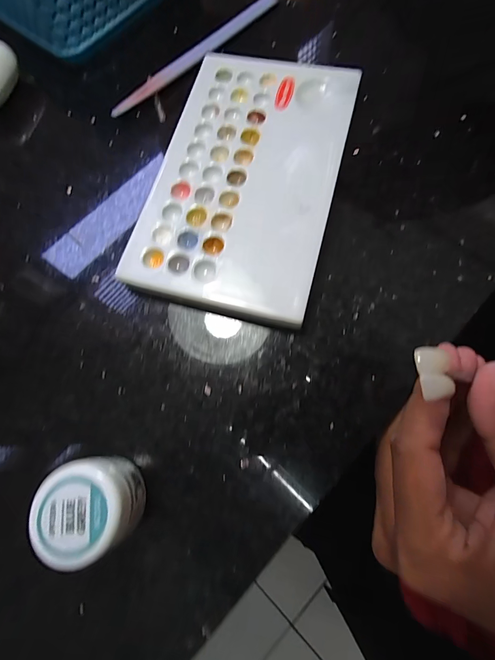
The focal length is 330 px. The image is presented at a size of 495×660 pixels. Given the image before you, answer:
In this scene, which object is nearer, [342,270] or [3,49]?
[342,270]

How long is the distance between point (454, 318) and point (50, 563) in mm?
186

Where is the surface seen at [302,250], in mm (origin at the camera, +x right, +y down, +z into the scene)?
(27, -39, 157)

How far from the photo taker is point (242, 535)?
0.431ft

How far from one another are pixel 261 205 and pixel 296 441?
11.5 centimetres

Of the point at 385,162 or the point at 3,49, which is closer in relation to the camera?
the point at 385,162

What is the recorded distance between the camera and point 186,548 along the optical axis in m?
0.13

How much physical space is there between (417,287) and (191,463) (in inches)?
5.25

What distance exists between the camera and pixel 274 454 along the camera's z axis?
0.457ft

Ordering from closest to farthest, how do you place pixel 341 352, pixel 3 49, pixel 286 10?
pixel 341 352 → pixel 3 49 → pixel 286 10

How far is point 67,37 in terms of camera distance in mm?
204

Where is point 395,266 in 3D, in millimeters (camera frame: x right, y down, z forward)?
(73, -32, 161)

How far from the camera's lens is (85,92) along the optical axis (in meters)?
0.23

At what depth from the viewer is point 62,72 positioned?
22.3 cm

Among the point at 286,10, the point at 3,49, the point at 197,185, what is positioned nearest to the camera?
the point at 197,185

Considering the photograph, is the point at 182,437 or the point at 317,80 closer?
the point at 182,437

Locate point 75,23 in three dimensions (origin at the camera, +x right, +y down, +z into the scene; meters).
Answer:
(-0.107, -0.190, 0.202)

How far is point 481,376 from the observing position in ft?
0.42

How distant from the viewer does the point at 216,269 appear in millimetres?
156

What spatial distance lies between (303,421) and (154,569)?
8.4 cm

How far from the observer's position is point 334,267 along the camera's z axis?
0.535 feet

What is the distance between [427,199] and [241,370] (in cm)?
13.2

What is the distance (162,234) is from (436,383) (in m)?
0.14
